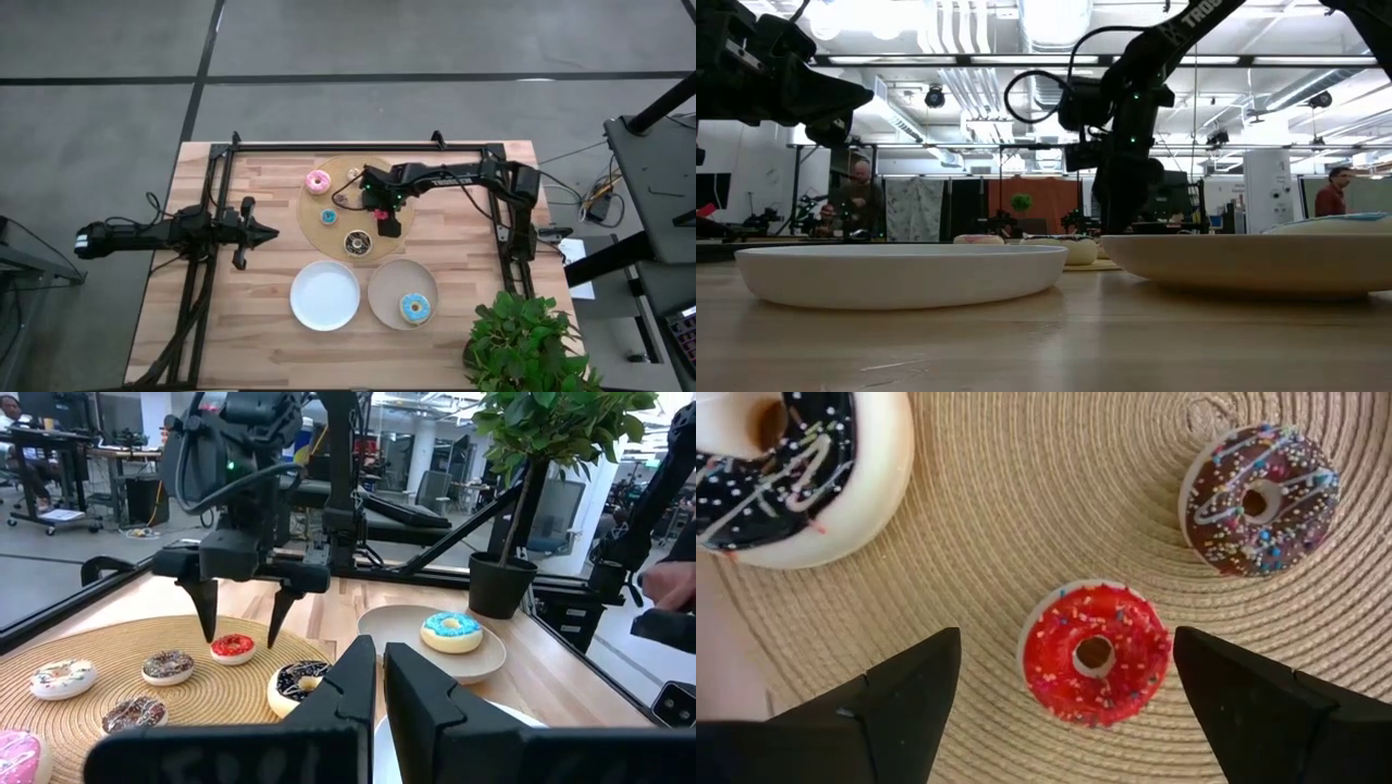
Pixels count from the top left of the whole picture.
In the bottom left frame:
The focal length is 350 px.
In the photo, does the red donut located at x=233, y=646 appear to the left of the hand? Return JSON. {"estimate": true}
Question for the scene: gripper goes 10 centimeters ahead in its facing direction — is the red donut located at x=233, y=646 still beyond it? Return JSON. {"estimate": true}
